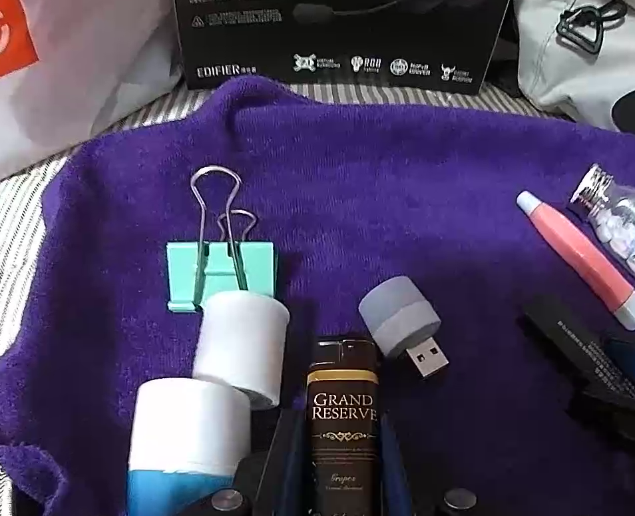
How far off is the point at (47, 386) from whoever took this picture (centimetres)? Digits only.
11
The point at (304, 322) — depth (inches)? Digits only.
6
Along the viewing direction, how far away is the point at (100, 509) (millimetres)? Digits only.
99
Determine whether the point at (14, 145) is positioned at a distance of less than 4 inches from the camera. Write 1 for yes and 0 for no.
0
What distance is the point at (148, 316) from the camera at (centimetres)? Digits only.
15
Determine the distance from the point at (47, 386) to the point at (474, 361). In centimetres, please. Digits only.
15
